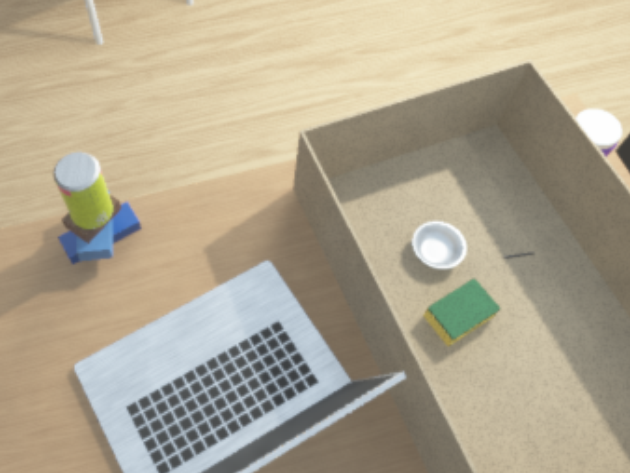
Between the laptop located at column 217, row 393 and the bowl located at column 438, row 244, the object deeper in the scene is the bowl.
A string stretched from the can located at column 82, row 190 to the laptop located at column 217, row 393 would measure 35 centimeters.
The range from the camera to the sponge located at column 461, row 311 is 108 centimeters.
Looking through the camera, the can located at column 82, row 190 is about 93 centimeters away.
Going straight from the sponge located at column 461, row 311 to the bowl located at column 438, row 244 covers 13 centimeters.
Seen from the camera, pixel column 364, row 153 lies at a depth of 119 centimeters.
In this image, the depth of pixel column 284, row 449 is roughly 78 centimeters.
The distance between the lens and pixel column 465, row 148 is 126 centimeters.
